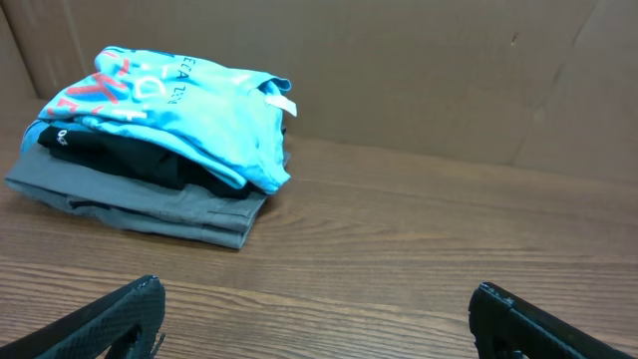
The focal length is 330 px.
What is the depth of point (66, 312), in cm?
25.4
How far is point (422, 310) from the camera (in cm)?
30.2
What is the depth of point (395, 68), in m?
0.545
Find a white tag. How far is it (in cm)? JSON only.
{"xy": [277, 100], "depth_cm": 44.1}
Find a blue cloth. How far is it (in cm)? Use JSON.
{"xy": [175, 101], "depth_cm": 34.7}
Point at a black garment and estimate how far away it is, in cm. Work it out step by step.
Pixel: (130, 158)
Endpoints: (39, 136), (255, 187)
Size in the image = sqrt((255 - 39)**2 + (187 - 136)**2) = 222 px
Real size ~ 22.7 cm
Depth = focal length * real size / size in the image = 330 * 22.7 / 222 = 33.7 cm
